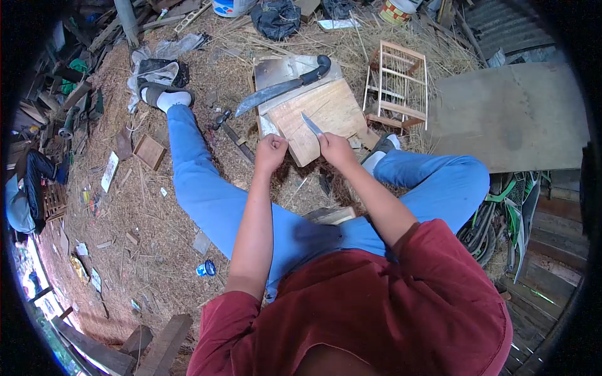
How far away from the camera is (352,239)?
0.425 m

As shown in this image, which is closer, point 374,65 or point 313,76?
point 313,76

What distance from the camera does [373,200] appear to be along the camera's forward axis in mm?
412

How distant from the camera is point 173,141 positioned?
0.530 m

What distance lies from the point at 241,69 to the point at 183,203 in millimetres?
614

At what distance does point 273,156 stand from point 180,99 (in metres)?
0.536

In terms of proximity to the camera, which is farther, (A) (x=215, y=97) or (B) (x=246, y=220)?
(A) (x=215, y=97)

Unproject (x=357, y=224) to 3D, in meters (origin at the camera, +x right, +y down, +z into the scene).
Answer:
(0.139, 0.084, 0.462)

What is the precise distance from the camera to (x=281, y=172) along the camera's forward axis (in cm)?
74.5

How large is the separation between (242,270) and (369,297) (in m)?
0.268

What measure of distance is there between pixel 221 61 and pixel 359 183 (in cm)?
78.2

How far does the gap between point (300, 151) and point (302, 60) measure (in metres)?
0.322

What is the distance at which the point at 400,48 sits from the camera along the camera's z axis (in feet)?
1.807

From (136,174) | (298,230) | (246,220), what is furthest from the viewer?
(136,174)

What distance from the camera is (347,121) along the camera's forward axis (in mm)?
595

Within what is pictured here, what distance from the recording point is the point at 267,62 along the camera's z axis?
1.661ft

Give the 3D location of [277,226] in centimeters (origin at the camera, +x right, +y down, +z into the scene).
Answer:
(-5.9, 8.7, 46.7)

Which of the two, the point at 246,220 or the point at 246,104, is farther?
the point at 246,104

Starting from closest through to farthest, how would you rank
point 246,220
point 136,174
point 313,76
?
point 246,220, point 313,76, point 136,174

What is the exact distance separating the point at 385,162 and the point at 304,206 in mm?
354

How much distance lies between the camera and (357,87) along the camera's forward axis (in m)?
0.789

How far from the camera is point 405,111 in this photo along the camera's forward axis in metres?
0.587

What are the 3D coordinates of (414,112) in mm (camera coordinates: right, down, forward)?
(419, -292, 586)
